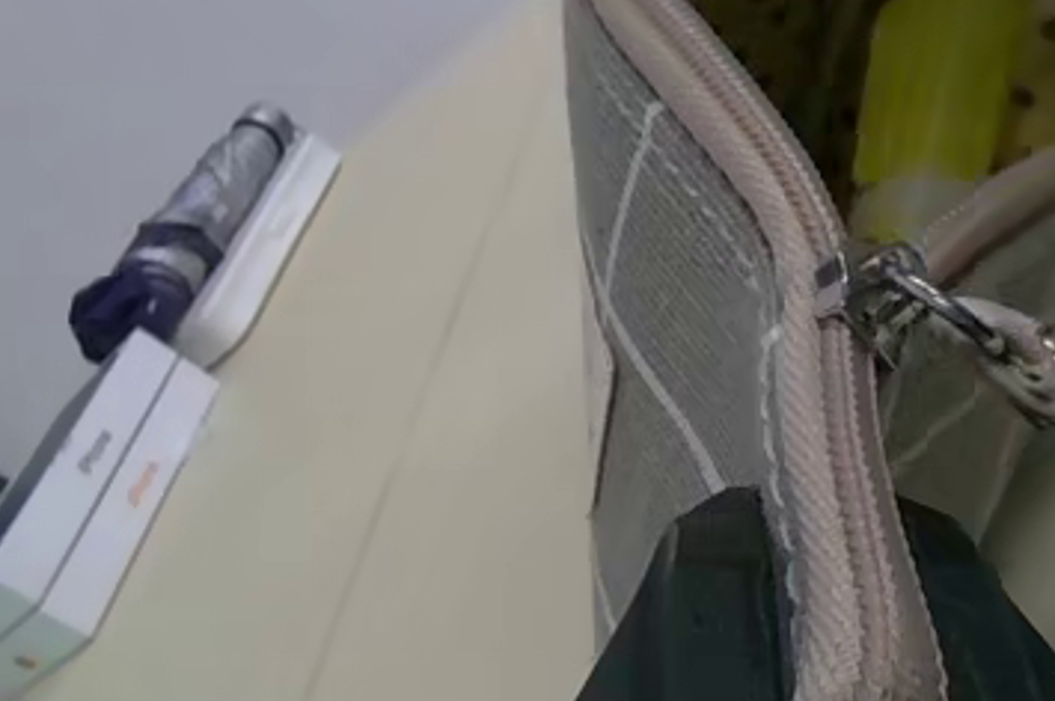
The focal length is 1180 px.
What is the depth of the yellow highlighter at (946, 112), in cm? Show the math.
True size ≈ 2.3 cm
Edge pixels: (863, 96), (1003, 124)
Size in the image = sqrt((1003 - 863)^2 + (124 - 96)^2) = 143 px
Distance = focal length * true size / size in the image = 1180 * 2.3 / 143 = 19.0 cm
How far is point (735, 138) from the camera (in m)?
0.102
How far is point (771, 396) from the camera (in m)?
0.081
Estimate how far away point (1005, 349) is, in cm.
8.9
